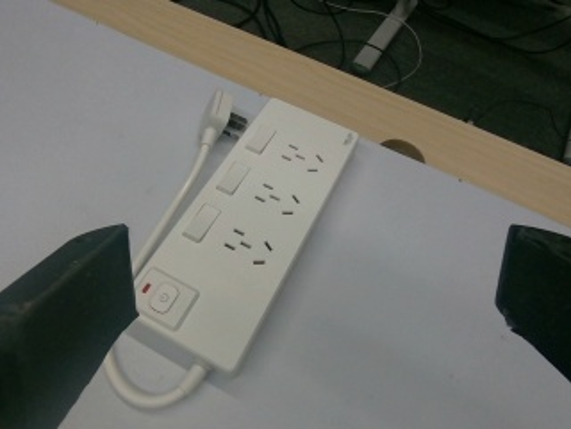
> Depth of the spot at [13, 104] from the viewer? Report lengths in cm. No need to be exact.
34 cm
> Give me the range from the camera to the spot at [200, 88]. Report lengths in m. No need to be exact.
0.37 m
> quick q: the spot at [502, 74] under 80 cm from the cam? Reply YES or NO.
NO
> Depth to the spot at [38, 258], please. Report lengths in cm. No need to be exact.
28 cm
